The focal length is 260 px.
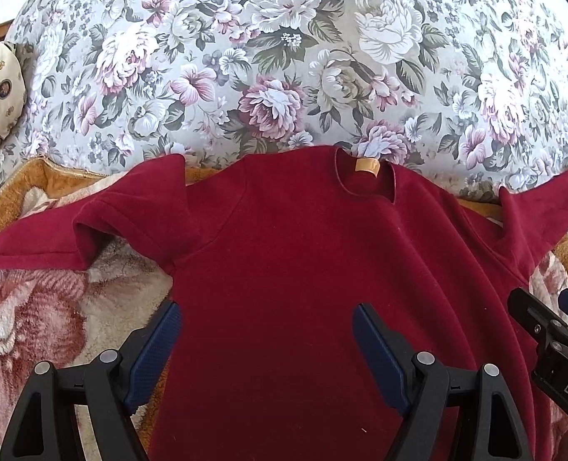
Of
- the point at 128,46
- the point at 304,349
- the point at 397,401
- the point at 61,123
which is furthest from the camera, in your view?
the point at 61,123

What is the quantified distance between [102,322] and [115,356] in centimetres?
13.4

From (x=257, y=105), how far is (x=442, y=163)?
26.6cm

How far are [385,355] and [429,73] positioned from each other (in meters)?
0.369

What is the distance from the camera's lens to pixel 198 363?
14.0 centimetres

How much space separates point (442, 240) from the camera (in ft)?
0.735

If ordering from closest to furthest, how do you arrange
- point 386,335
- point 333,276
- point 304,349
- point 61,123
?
point 386,335 → point 304,349 → point 333,276 → point 61,123

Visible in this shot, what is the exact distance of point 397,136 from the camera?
30.2 centimetres

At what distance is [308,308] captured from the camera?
0.570 ft

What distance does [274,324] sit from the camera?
16.4 centimetres

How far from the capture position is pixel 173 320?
9.9cm

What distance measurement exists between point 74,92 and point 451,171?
0.615m

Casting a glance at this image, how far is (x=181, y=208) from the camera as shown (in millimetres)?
206

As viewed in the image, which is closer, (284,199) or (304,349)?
(304,349)

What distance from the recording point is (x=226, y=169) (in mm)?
304

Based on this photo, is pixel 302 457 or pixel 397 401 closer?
pixel 397 401

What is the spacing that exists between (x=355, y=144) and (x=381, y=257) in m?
0.171

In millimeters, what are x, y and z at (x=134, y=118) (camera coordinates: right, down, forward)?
(-213, -167, 301)

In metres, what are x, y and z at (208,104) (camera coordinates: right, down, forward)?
(-0.096, -0.166, 0.296)

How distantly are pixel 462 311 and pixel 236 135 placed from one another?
1.041ft

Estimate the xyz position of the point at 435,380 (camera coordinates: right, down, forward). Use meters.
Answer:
(0.048, 0.045, 0.060)

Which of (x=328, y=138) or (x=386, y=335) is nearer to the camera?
(x=386, y=335)

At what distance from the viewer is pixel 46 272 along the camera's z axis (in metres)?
0.174
